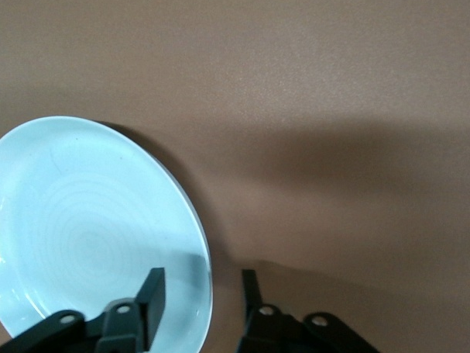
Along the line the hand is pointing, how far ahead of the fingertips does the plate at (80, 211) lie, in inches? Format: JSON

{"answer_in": 1.6}

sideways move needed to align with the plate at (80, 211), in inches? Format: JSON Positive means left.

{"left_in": 3.4}

